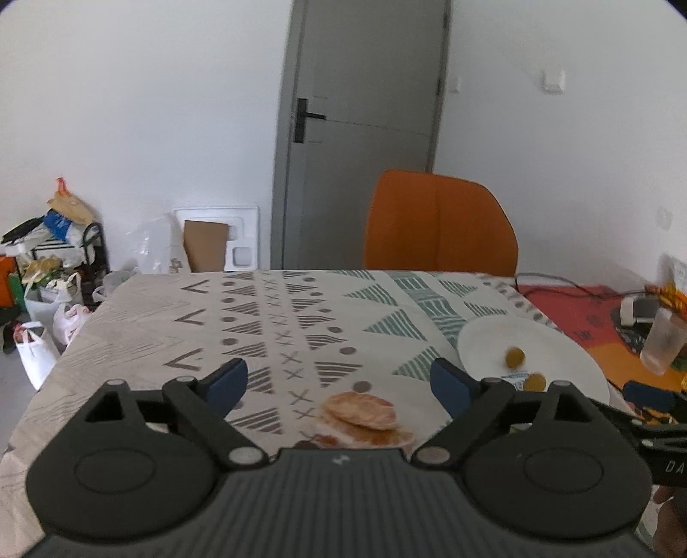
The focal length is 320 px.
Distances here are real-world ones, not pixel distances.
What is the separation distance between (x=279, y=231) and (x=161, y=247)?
63.3 centimetres

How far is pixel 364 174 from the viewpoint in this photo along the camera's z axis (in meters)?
1.65

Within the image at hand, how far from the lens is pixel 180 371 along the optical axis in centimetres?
28.8

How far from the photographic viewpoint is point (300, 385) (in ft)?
0.98

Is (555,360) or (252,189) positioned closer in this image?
(555,360)

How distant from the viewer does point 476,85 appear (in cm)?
122.3

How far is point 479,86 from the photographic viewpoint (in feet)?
3.95

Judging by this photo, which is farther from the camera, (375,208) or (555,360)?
(375,208)

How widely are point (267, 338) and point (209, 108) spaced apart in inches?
57.42

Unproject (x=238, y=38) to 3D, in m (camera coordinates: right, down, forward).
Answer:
(-0.513, -1.237, 1.165)

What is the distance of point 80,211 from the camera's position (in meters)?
1.22

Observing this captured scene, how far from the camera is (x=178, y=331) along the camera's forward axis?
0.35m

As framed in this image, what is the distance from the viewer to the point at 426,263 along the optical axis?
0.83 m

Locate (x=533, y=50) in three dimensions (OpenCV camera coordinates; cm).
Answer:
(75.7, -94.1, 82.4)

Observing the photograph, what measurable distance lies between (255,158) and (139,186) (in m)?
0.65

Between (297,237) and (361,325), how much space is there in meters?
1.38

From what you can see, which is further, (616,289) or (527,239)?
(527,239)

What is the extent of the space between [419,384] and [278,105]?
152.0cm

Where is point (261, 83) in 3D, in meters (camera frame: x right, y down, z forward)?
(-0.394, -1.008, 1.315)

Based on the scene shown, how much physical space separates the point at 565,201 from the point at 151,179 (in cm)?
184.3

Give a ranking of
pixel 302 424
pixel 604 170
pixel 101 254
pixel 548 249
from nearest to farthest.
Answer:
pixel 302 424 → pixel 604 170 → pixel 548 249 → pixel 101 254

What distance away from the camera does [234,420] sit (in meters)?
0.25

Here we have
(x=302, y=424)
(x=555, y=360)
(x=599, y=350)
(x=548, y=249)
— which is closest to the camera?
(x=302, y=424)
